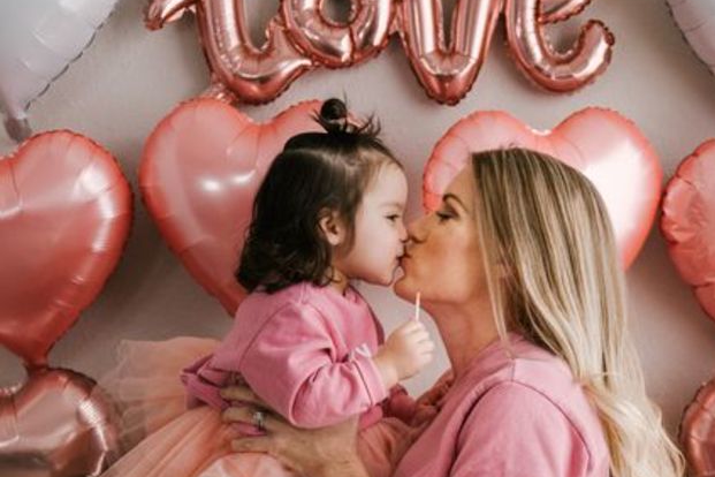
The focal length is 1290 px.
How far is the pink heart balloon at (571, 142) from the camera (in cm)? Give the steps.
Endpoints: (437, 141), (658, 208)
True size ≈ 37.7 cm
Size in the image = √((658 - 437)² + (208 - 141)²) = 231 px
Distance from the camera = focal length · true size / size in the image = 1290 · 37.7 / 231 = 210.5 cm
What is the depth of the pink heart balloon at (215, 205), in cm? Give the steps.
Endpoints: (318, 100), (224, 310)
True size ≈ 37.1 cm
Size in the image = √((318 - 224)² + (310 - 100)²) = 230 px
Distance from the camera = focal length · true size / size in the image = 1290 · 37.1 / 230 = 208.1 cm
